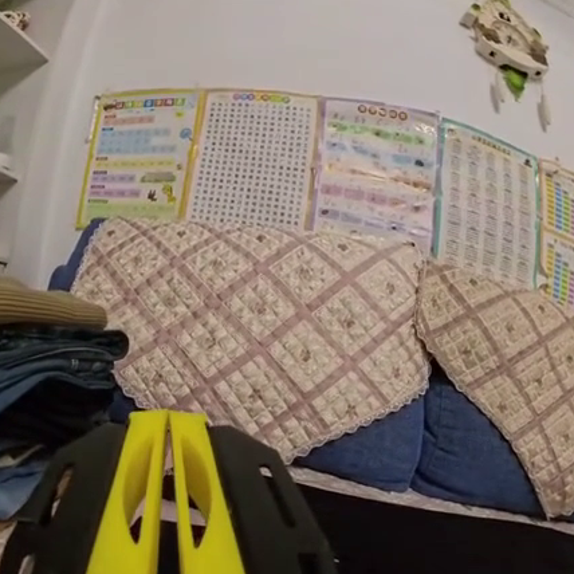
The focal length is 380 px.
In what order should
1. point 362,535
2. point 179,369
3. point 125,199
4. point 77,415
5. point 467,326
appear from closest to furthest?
point 77,415
point 362,535
point 179,369
point 467,326
point 125,199

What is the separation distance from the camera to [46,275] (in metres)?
2.151

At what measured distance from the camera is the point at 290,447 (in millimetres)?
1208

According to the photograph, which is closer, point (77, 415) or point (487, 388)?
point (77, 415)

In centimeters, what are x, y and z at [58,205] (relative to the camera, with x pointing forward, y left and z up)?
(225.6, 146.1, 63.9)

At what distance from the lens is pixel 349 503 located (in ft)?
3.369

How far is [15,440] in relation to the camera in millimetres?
579

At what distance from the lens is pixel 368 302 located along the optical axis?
151.6cm

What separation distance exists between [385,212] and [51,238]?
6.801 feet

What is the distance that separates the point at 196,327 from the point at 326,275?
21.75 inches

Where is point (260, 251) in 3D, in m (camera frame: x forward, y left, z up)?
(1.594, 0.104, 0.148)

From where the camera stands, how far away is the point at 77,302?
79.2 cm

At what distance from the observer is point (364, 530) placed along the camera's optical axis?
2.878ft

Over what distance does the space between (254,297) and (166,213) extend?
1064mm

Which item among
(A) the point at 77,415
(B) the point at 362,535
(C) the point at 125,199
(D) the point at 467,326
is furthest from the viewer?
(C) the point at 125,199

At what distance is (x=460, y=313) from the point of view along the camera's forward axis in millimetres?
1581

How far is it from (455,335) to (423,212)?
0.969 metres

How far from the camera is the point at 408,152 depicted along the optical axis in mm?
2314

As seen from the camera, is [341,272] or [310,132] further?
[310,132]

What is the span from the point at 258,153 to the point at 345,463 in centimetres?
181.5

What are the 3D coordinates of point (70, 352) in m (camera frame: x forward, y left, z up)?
(0.729, 0.472, -0.123)

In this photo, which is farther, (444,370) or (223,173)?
(223,173)

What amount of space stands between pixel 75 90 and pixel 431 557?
321.2 centimetres
